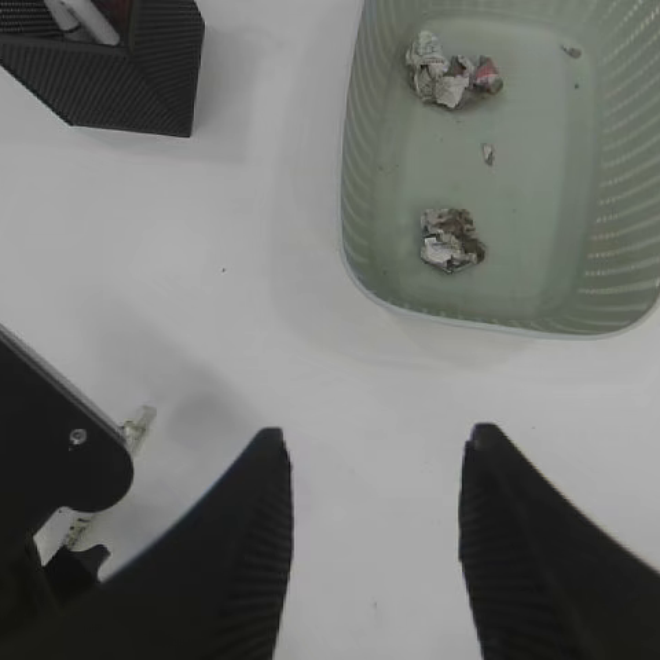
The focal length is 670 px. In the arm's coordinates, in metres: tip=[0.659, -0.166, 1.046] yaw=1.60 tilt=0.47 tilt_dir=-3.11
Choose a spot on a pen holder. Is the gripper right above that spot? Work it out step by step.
Pen holder: pixel (134, 85)
Going straight down, the gripper lands at: (364, 367)
Gap right in the image ≈ -0.110 m
Gap up in the image ≈ 0.138 m
Image right, in the arm's axes = (cos(yaw), sin(yaw)) = (cos(1.60), sin(1.60)) = (-0.029, 1.000)
Image up, in the arm's axes = (-sin(yaw), cos(yaw)) = (-1.000, -0.029)
Move = gap right * image right + gap up * image up = -0.110 * (-0.029, 1.000) + 0.138 * (-1.000, -0.029) = (-0.135, -0.114) m
Target = tip + move = (0.659, -0.166) + (-0.135, -0.114) = (0.524, -0.280) m
Distance to move = sqrt((-0.135)^2 + (-0.114)^2) = 0.177 m
Lined up (within 0.02 m)? 0.177 >= 0.02, so no
